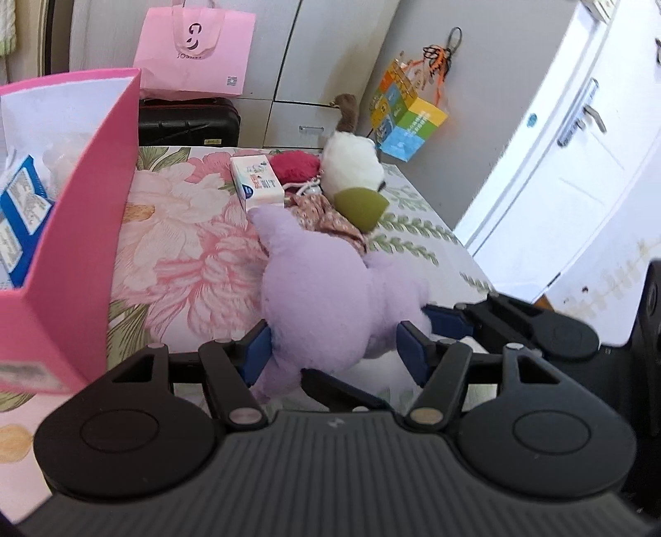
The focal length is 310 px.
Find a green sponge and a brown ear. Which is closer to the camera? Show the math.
Green sponge: at (361, 205), depth ≈ 28.1 cm
Brown ear: at (345, 101), depth ≈ 32.2 cm
Comparison: 28.1 < 32.2
Closer: green sponge
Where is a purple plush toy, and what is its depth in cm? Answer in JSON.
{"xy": [334, 306], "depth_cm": 14.5}
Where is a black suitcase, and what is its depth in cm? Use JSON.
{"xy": [200, 122], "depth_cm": 69.3}
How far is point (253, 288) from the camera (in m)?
0.23
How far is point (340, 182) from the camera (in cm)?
30.9
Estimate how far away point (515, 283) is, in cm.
112.7
